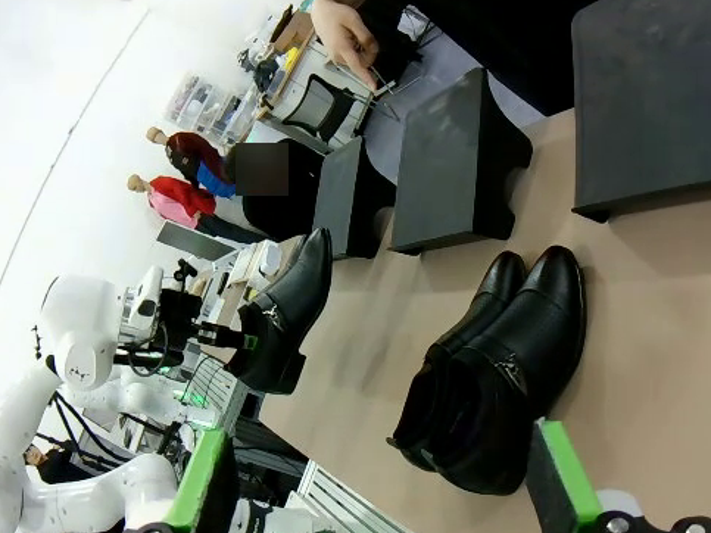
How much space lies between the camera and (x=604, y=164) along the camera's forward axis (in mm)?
479

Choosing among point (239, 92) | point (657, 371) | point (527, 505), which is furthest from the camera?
point (239, 92)

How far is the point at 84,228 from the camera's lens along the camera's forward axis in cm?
490.1

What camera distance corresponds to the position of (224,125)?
5.865m

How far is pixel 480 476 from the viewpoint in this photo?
1.531ft

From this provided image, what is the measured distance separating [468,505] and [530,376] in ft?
0.563

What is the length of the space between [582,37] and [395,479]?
59.5 cm

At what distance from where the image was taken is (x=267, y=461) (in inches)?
81.99

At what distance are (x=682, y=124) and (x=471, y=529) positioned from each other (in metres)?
0.452

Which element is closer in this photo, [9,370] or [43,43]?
[9,370]

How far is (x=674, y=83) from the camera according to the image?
40.7cm

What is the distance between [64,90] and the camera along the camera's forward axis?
488.1cm

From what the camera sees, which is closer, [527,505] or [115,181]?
[527,505]

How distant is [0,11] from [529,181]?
20.335 ft

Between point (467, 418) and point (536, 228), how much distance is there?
0.280 metres

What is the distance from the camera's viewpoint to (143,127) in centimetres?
537.4

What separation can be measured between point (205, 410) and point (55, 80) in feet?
14.559

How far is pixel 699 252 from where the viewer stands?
0.415m

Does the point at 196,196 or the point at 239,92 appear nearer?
the point at 196,196

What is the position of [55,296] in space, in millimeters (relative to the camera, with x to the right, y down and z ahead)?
(-437, 39, 692)

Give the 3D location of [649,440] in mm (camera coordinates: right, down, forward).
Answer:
(246, 143, 382)

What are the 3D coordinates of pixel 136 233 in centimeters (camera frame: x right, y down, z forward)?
(-225.4, -35.8, 518.0)

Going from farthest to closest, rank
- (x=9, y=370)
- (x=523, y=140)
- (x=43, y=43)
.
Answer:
1. (x=43, y=43)
2. (x=9, y=370)
3. (x=523, y=140)
